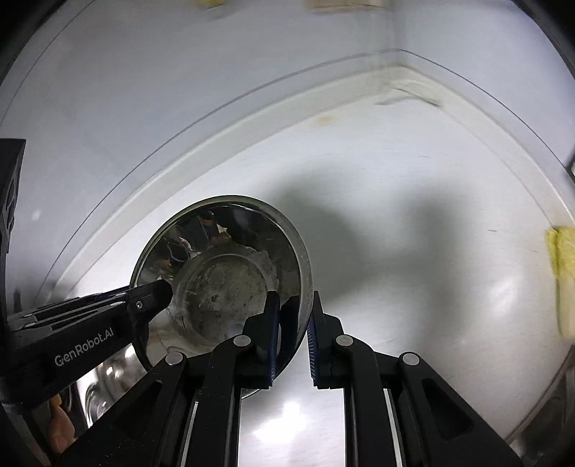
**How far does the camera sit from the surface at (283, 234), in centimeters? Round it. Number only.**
13

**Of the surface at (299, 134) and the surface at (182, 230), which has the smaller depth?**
surface at (182, 230)

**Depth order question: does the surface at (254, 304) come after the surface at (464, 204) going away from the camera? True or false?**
false

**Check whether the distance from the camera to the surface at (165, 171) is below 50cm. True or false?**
true

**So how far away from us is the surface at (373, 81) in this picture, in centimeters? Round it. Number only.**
32

